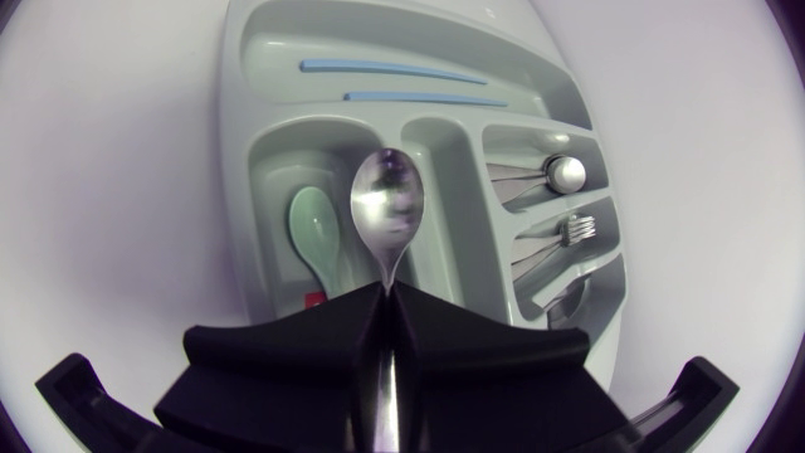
### depth of the pale green spoon
Give it in mm. Roughly is fine. Use a full sentence. Write NOT_FOUND for anything that's not in the picture.
The pale green spoon sits 134 mm from the camera.

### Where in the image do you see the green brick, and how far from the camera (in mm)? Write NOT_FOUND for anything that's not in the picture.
NOT_FOUND

### At which pixel can you see the drawer organizer, and how far away, in mm? Write NOT_FOUND for anything that's not in the picture.
(240,126), 96 mm

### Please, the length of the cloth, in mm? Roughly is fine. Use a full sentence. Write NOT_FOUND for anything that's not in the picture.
NOT_FOUND

### Locate a steel spoon with one point. Write NOT_FOUND for anything that's not in the picture.
(388,203)

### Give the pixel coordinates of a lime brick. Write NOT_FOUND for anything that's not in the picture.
NOT_FOUND

### Point to a fork, then give the depth in mm. Write NOT_FOUND for anything that's not in the picture.
(577,229), 263 mm

